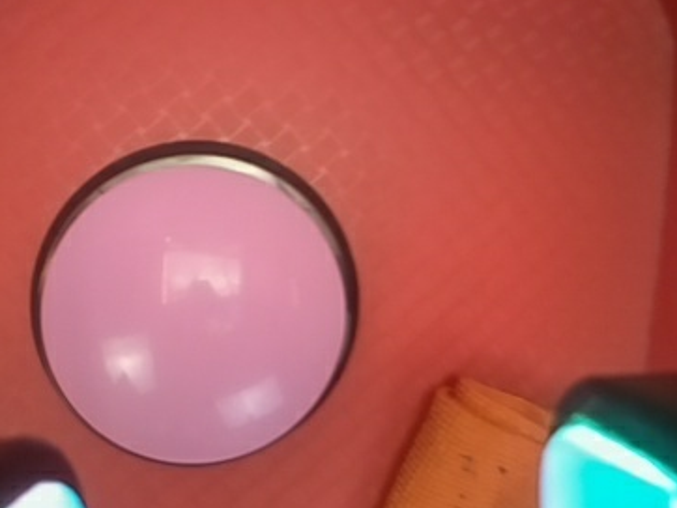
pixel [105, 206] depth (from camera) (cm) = 14
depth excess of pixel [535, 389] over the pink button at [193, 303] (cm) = 6
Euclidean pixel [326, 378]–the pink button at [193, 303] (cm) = 4
